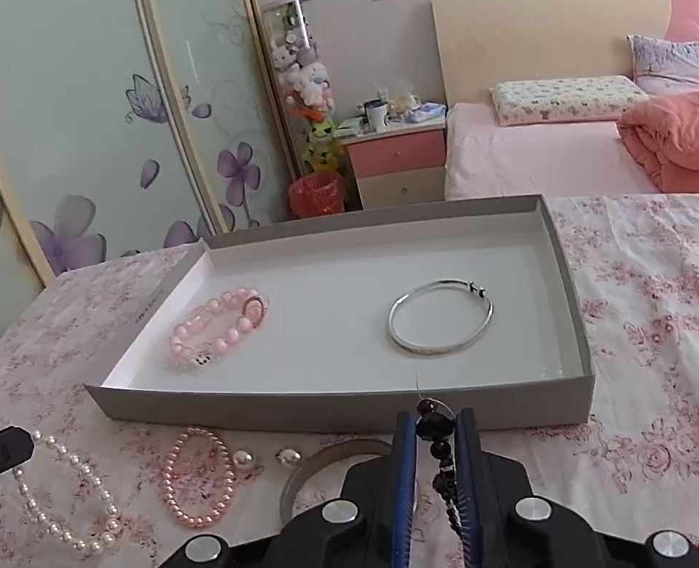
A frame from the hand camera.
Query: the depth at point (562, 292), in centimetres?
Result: 25.8 cm.
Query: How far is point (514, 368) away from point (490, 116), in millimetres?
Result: 1776 mm.
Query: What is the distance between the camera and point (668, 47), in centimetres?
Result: 147.6 cm.
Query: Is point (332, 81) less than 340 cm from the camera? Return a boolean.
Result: True
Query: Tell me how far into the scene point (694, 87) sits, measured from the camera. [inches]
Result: 57.2 in.
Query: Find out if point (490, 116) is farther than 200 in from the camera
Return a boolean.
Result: False
